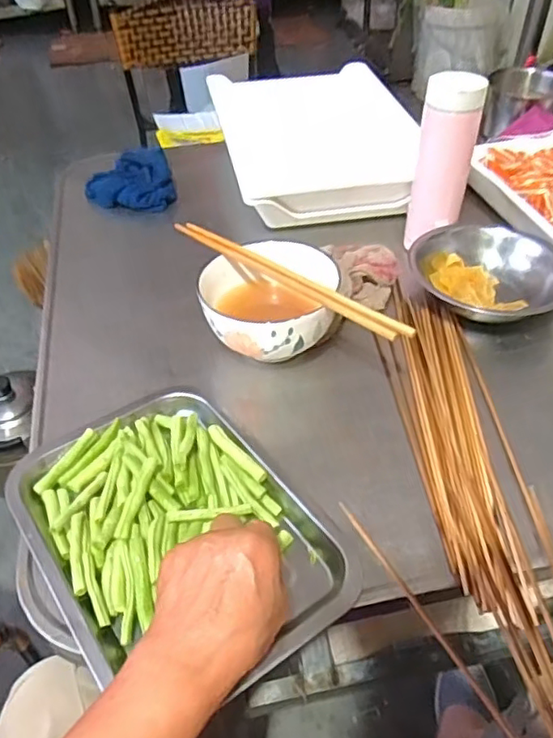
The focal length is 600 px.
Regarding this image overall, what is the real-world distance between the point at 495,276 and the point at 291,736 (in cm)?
67.4

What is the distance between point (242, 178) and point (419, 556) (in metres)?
0.501

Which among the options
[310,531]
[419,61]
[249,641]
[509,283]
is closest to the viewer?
[249,641]

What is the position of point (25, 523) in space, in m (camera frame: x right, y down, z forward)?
(-0.184, 0.114, 0.433)

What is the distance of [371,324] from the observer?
1.617 ft

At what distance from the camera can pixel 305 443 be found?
0.511 meters

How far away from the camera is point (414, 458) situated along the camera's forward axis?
491 mm

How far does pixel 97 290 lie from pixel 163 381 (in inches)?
6.75

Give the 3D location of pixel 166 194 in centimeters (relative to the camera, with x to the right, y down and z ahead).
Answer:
(-14.8, -23.4, 81.7)

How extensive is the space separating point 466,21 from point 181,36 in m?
1.257

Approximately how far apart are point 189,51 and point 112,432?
4.533 ft

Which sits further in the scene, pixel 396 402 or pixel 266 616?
pixel 396 402

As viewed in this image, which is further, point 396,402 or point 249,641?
point 396,402

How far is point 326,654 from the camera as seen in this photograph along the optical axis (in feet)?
1.777

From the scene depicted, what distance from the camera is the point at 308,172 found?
73.9 centimetres

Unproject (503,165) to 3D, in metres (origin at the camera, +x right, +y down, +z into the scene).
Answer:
(0.297, -0.265, 0.800)

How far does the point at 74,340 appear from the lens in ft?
1.998

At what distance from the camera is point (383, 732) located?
2.731 feet

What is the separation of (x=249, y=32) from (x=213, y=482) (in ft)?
4.803

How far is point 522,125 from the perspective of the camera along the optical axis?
89.1 centimetres

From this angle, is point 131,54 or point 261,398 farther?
point 131,54

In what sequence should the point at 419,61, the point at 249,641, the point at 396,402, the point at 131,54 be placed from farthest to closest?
the point at 419,61 → the point at 131,54 → the point at 396,402 → the point at 249,641

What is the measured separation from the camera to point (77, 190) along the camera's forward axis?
84.0 centimetres
